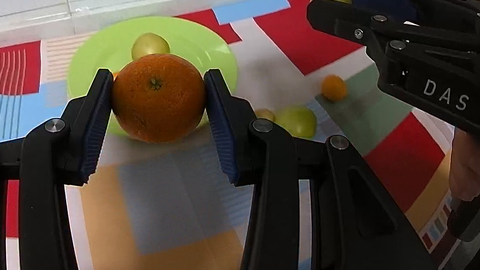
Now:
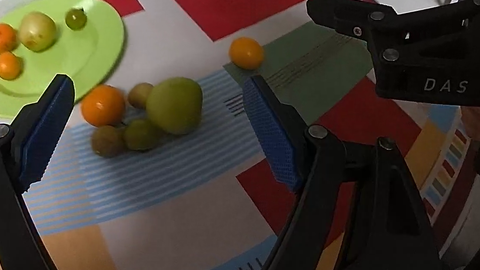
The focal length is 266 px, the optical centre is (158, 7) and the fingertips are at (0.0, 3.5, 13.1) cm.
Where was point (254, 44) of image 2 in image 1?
[339, 79]
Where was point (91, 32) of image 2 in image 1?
[199, 57]
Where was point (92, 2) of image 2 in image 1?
[194, 27]
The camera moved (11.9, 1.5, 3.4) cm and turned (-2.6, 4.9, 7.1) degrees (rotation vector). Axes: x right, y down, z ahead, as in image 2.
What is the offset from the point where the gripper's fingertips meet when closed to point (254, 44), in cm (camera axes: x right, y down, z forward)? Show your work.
In image 1: (339, 79)
Lens distortion: too large to triangulate
Depth ≈ 25.7 cm
Right of the camera ≈ 9.8 cm
Down from the camera ≈ 3.7 cm
Offset = (right, down, depth) - fingertips = (9.8, 3.7, 25.7) - (0.0, 3.5, 13.1) = (9.8, 0.2, 12.6) cm
Between the fingers? no
